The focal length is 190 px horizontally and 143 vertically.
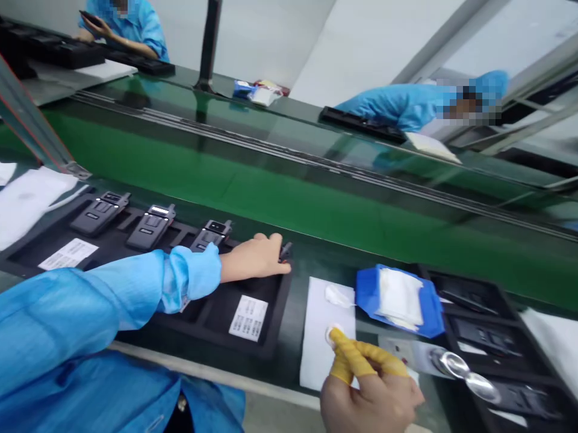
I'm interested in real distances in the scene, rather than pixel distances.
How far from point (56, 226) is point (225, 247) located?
0.324m

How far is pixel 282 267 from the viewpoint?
33.6cm

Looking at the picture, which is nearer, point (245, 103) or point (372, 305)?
point (372, 305)

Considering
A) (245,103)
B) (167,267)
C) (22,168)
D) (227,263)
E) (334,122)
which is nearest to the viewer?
(167,267)

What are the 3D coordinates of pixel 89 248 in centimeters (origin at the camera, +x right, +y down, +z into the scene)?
(-36.7, 7.9, 27.3)

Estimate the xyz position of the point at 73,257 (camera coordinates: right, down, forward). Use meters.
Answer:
(-0.379, 0.099, 0.252)

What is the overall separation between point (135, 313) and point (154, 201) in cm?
32.3

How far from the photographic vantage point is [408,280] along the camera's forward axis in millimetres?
492

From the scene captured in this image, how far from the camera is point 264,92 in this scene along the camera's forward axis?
106.8cm

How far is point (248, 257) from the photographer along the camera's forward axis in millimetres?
285

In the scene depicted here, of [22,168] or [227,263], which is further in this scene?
[22,168]

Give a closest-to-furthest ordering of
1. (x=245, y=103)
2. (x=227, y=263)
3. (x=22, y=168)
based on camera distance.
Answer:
(x=227, y=263) < (x=22, y=168) < (x=245, y=103)

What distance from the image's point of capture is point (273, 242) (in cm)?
34.2

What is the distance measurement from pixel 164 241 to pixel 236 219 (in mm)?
185

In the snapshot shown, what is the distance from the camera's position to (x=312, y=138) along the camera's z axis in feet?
6.441

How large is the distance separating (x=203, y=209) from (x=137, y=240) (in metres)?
0.184

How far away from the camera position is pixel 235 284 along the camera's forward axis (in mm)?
347

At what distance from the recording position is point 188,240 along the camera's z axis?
1.141 ft

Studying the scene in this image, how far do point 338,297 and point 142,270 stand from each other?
396 millimetres

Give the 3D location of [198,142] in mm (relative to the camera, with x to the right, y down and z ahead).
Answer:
(-622, -692, 1258)

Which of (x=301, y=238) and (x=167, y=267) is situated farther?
(x=301, y=238)

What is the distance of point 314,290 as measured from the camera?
0.436 m

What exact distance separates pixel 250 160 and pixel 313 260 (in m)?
1.825
